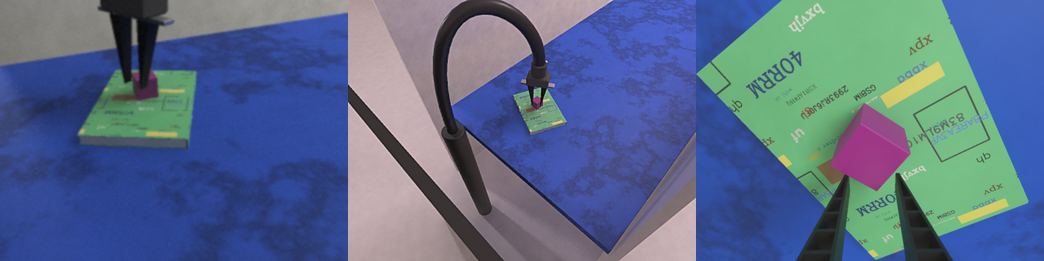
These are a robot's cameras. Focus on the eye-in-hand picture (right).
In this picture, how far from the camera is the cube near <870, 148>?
approximately 12.0 cm
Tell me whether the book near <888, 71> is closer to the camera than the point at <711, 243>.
yes
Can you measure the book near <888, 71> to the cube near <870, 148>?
approximately 5.0 cm
